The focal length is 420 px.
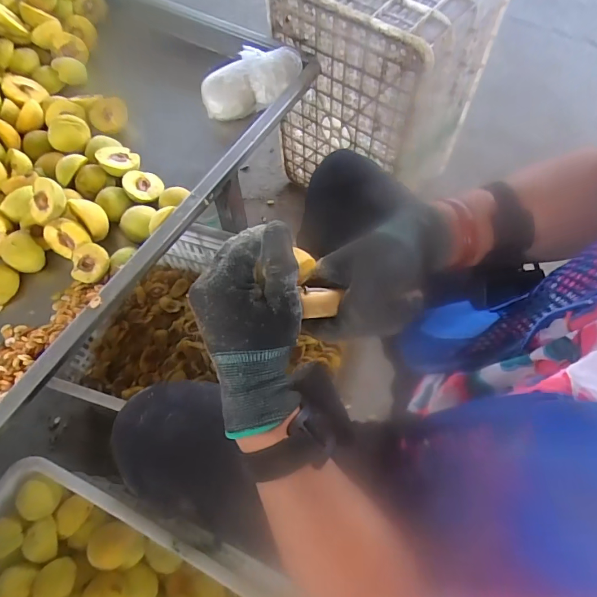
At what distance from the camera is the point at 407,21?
706mm

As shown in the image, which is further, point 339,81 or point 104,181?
point 339,81

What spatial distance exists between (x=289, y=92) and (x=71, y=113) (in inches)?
14.65

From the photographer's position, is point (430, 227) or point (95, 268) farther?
point (95, 268)

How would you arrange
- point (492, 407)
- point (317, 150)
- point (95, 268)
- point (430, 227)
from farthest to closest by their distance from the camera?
1. point (317, 150)
2. point (95, 268)
3. point (430, 227)
4. point (492, 407)

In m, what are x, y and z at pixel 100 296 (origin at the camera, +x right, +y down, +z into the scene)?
(-0.247, -0.002, 0.520)

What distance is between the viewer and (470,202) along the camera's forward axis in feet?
1.213

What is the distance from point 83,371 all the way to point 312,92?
0.737 m

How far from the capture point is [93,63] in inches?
33.73

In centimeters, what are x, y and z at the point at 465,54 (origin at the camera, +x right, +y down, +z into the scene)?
(37.9, -55.3, 94.6)

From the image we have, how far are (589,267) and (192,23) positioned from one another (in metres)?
0.837

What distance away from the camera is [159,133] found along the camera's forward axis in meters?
0.746

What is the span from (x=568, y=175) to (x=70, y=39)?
2.907ft

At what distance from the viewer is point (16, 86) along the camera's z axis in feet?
2.388

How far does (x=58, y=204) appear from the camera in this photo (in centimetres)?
57.3

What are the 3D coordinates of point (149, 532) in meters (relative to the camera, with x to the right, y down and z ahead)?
(-0.197, 0.309, 0.550)

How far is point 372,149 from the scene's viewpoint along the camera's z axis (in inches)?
38.96

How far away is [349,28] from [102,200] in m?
0.516

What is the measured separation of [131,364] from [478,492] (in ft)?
2.437

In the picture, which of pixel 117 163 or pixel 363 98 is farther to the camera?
pixel 363 98

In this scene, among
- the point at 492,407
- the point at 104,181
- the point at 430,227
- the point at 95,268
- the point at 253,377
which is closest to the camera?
the point at 492,407

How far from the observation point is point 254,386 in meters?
0.286

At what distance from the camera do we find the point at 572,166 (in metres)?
0.359
